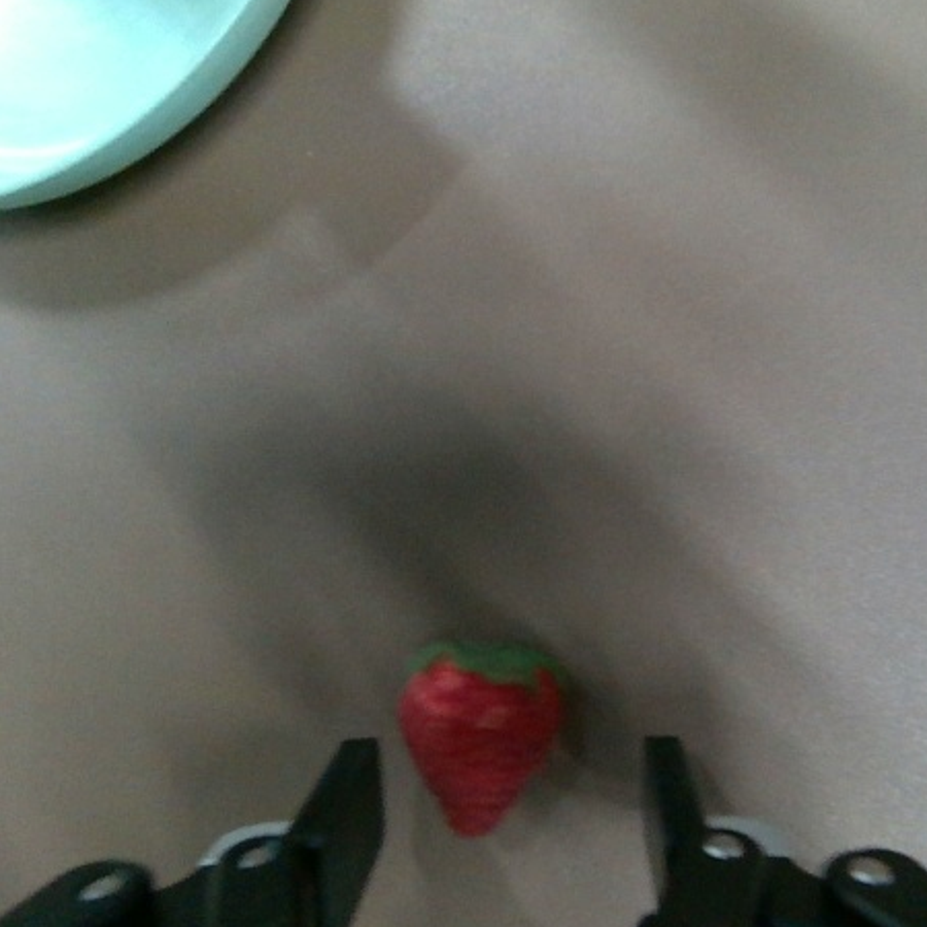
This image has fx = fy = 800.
How far is it from the fingertips to the strawberry in centimeters?
approximately 2.1 centimeters

